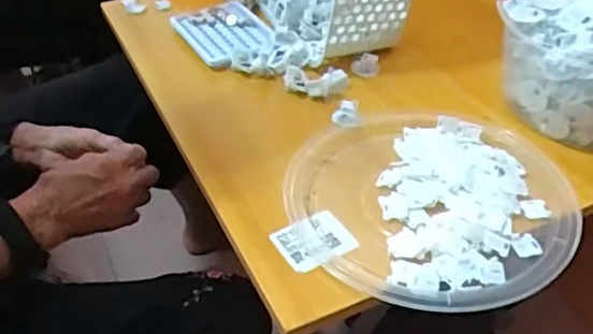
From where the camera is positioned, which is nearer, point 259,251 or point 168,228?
point 259,251

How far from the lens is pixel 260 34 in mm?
768

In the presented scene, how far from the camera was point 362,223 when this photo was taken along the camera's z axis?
51.1 cm

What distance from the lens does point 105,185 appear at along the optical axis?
584 mm

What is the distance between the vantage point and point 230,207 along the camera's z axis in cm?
52.8

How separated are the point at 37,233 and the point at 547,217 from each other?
0.44 meters

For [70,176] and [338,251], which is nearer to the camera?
[338,251]

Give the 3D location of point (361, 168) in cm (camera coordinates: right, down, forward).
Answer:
(6.1, 0.1, 57.8)

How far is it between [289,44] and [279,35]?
2.0 cm

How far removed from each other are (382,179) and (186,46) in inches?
13.05

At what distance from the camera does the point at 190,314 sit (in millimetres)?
586

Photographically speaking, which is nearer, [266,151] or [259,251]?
[259,251]

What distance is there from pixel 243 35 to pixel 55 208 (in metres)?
0.33

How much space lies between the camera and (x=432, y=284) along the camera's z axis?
45.6cm

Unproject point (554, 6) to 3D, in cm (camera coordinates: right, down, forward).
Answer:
(24.3, -15.1, 58.3)

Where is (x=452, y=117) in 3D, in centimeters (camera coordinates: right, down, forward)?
(15.4, -4.9, 60.6)

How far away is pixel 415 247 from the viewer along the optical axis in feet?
1.58

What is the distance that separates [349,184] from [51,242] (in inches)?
11.01

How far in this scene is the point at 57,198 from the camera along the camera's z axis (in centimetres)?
55.7

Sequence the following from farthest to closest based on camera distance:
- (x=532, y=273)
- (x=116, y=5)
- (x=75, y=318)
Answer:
(x=116, y=5)
(x=75, y=318)
(x=532, y=273)

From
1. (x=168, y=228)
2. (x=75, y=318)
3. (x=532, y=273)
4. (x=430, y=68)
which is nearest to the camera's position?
(x=532, y=273)

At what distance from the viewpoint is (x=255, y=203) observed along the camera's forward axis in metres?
0.54

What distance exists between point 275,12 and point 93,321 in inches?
16.85
